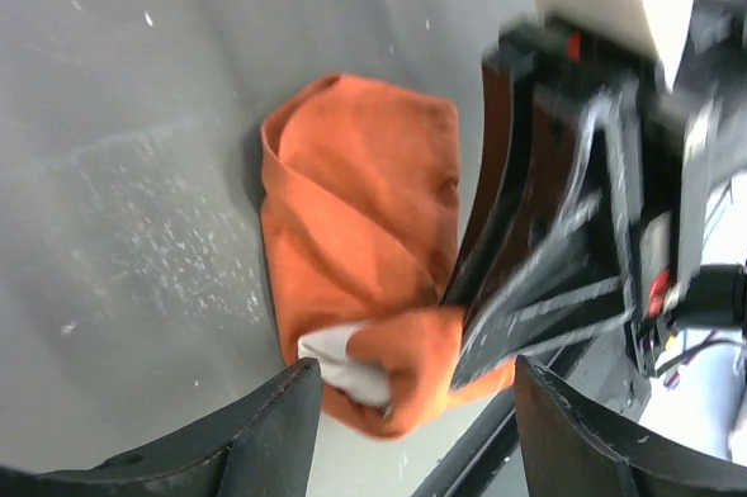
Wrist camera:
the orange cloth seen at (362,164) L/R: Left.
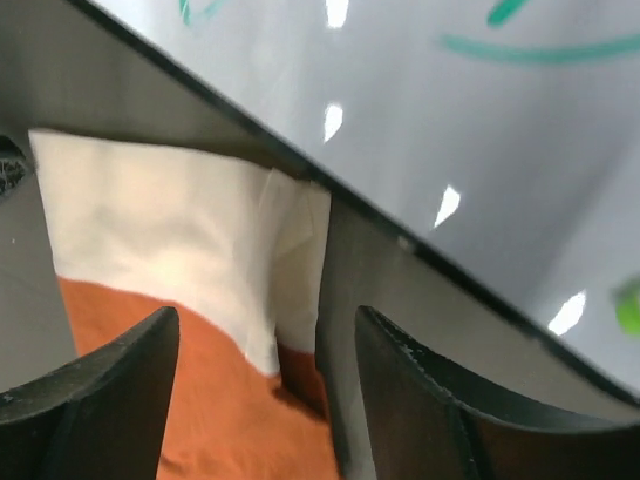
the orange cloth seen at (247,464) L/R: Left.
